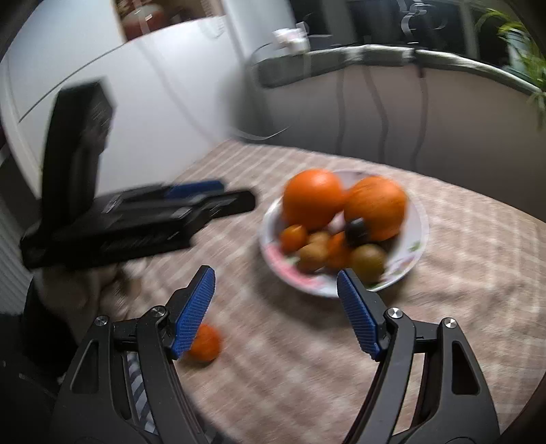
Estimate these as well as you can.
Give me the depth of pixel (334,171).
27.4 cm
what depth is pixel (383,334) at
6.4 cm
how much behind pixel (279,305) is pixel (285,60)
24.0 cm
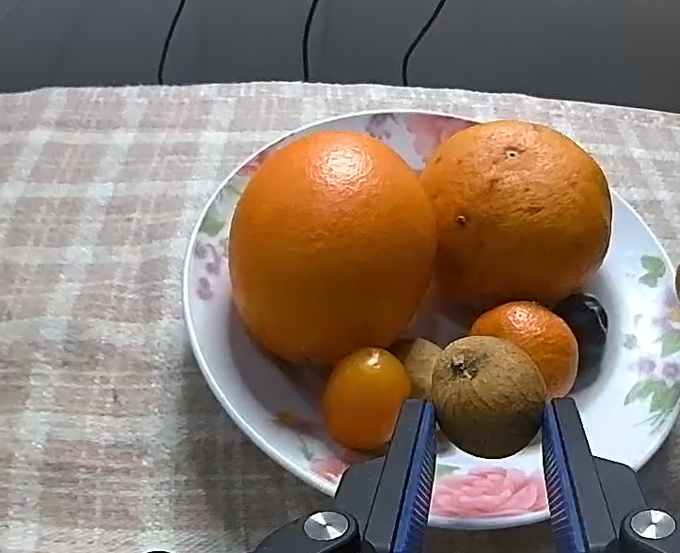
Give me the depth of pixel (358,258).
15.4 cm
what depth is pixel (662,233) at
26.0 cm
